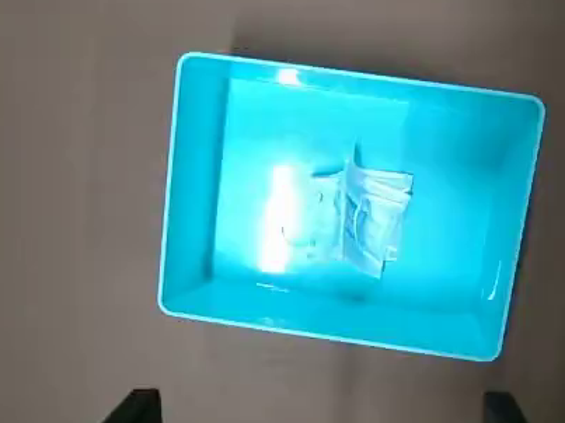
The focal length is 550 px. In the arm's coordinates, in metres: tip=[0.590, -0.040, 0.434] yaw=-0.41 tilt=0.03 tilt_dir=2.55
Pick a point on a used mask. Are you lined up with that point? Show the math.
Used mask: pixel (369, 216)
Where the gripper would land: (366, 222)
Gap right in the picture: about 0.003 m
Gap up in the picture: about 0.007 m
Picture right, in the arm's axes = (cos(yaw), sin(yaw)) = (cos(-0.41), sin(-0.41)) = (0.917, -0.399)
Picture up, in the arm's axes = (-sin(yaw), cos(yaw)) = (0.399, 0.917)
Move = gap right * picture right + gap up * picture up = 0.003 * (0.917, -0.399) + 0.007 * (0.399, 0.917) = (0.006, 0.005) m
Goal = tip + move = (0.590, -0.040) + (0.006, 0.005) = (0.596, -0.035) m
Distance to move = sqrt(0.006^2 + 0.005^2) = 0.008 m
Lined up (within 0.02 m)? 0.008 < 0.02, so yes
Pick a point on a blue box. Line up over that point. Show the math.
Blue box: pixel (349, 299)
Where the gripper would land: (366, 222)
Gap right in the picture: about -0.020 m
Gap up in the picture: about -0.085 m
Picture right, in the arm's axes = (cos(yaw), sin(yaw)) = (cos(-0.41), sin(-0.41)) = (0.917, -0.399)
Picture up, in the arm's axes = (-sin(yaw), cos(yaw)) = (0.399, 0.917)
Move = gap right * picture right + gap up * picture up = -0.020 * (0.917, -0.399) + (-0.085) * (0.399, 0.917) = (-0.052, -0.070) m
Goal = tip + move = (0.590, -0.040) + (-0.052, -0.070) = (0.538, -0.110) m
Distance to move = sqrt((-0.052)^2 + (-0.070)^2) = 0.087 m
Lined up before moving (within 0.02 m)? 0.087 >= 0.02, so no
